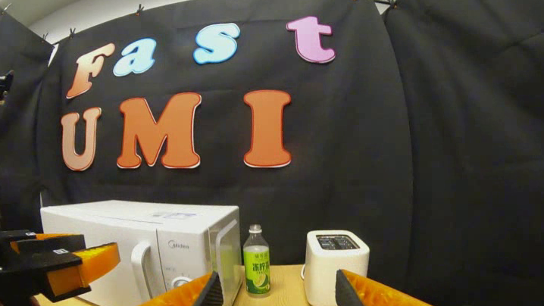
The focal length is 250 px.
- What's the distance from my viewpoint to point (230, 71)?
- 814 mm
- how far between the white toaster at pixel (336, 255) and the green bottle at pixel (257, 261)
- 188 mm
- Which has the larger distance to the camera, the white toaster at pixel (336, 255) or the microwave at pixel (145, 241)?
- the white toaster
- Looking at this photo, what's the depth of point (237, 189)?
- 762 mm
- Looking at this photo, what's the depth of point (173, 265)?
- 304 mm
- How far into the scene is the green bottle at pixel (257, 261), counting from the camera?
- 489 mm
